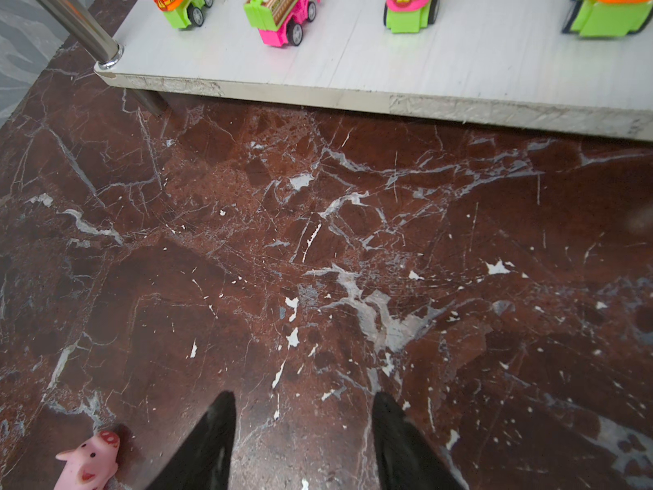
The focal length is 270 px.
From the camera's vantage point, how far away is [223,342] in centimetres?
20.7

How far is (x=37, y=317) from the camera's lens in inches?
9.99

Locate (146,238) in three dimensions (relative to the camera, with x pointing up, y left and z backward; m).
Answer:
(0.006, 0.180, -0.258)

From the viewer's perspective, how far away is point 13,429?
0.713 feet

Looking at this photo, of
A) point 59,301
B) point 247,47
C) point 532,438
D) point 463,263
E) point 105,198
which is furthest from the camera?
point 105,198

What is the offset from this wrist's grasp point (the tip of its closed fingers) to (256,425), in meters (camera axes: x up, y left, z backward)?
(-0.064, 0.038, -0.090)

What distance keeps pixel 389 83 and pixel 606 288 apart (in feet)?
0.550

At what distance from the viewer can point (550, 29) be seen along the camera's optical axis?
16.3 centimetres

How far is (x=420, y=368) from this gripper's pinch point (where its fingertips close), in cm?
11.0

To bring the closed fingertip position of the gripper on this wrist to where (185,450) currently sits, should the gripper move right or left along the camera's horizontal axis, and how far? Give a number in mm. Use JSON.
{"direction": "left", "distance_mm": 25}

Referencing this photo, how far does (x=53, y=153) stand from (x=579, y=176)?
56.2cm

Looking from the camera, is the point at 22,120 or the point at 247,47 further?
the point at 22,120

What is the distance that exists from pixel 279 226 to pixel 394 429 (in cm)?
17.8

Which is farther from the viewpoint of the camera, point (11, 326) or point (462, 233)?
point (11, 326)

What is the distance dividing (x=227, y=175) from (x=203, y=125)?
7.9 cm

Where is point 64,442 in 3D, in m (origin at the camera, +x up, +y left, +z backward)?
(-0.152, 0.216, -0.205)

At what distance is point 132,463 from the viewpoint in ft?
0.623

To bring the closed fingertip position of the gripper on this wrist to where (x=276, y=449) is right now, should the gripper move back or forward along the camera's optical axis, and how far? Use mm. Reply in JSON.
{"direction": "forward", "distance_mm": 83}

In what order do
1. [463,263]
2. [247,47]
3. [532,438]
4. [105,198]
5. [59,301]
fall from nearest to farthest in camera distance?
[532,438]
[463,263]
[247,47]
[59,301]
[105,198]

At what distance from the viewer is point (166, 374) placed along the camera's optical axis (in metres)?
0.208

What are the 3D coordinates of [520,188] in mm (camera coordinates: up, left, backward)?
(36, -131, -203)

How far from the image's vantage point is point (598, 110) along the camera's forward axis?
14.4cm

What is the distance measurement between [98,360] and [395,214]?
0.911 feet

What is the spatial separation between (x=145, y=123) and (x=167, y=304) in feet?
0.739

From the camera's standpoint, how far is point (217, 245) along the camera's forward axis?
0.783 feet

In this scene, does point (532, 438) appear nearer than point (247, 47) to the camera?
Yes

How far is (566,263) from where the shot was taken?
0.183 m
